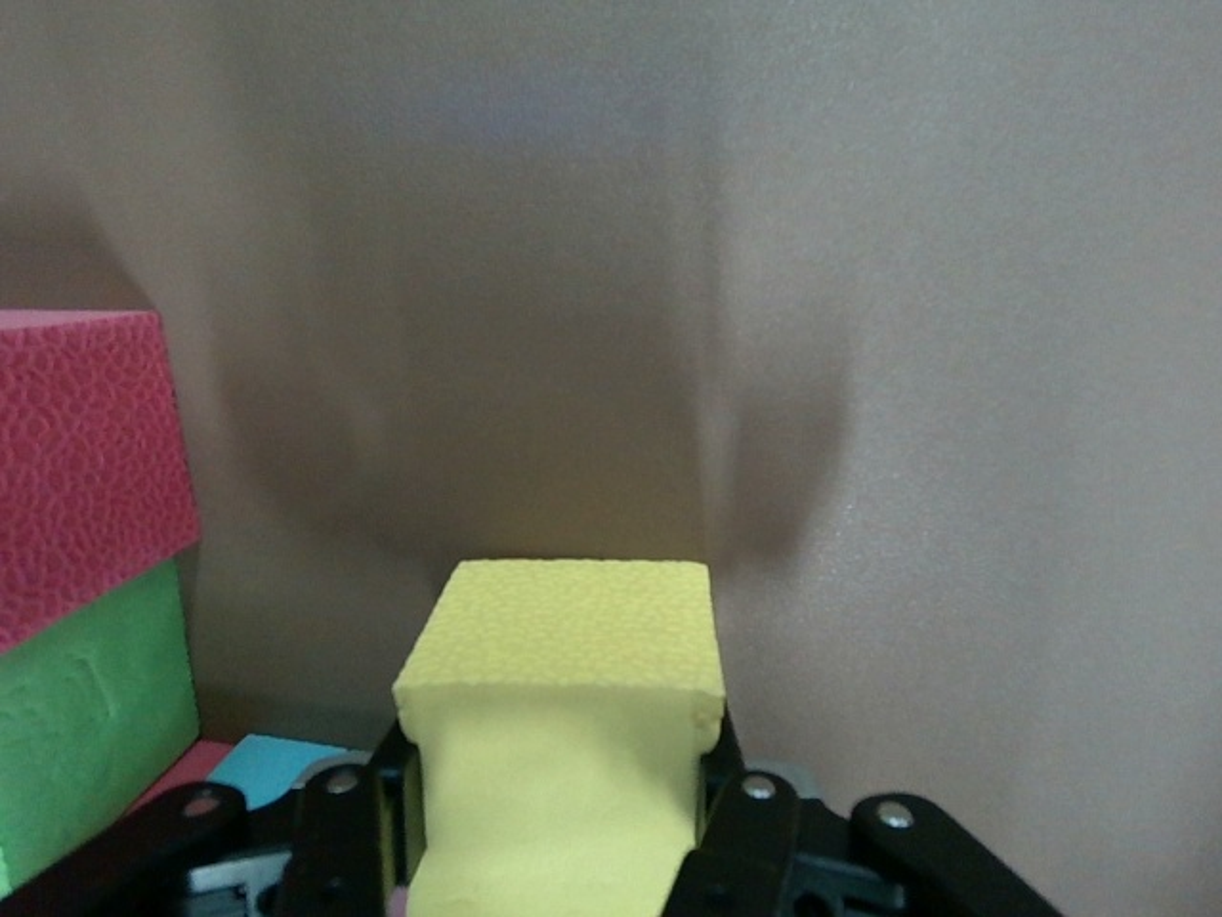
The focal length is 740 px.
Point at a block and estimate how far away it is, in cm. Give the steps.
Position in the image: (96, 486)
Endpoints: (99, 314), (99, 597)
Apparent size = 597 - 314 = 283 px
Real size ≈ 6.1 cm
Distance from the camera = focal length * real size / apparent size = 740 * 6.1 / 283 = 16.0 cm
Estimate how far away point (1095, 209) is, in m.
0.144
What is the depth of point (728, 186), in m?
0.152
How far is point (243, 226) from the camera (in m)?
0.167
